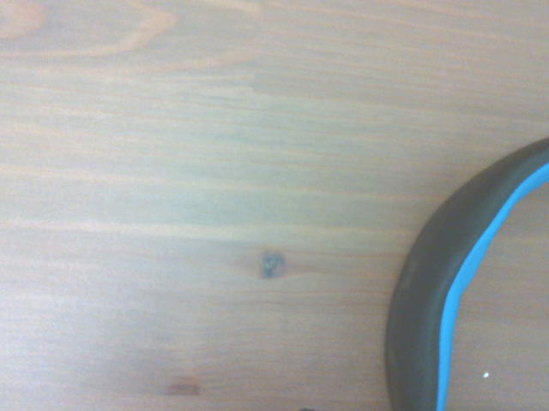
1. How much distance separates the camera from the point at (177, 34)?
About 6.2 inches.
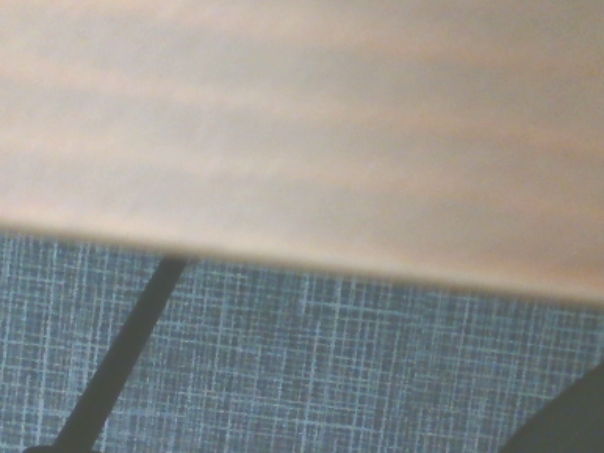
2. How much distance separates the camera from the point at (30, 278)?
About 34.1 inches.
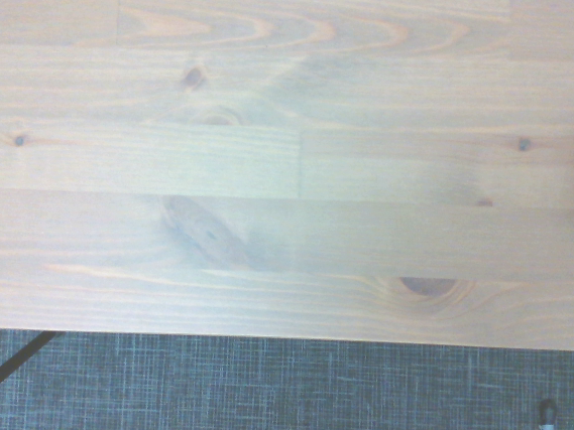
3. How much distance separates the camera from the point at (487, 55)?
About 15.0 inches.
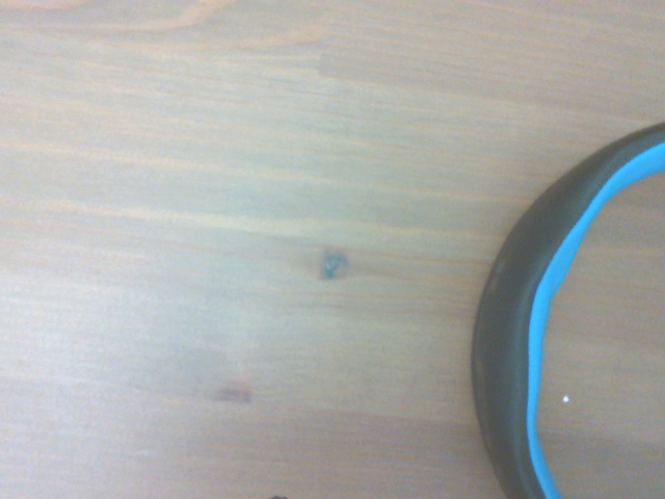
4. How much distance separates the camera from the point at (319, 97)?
About 7.1 inches.
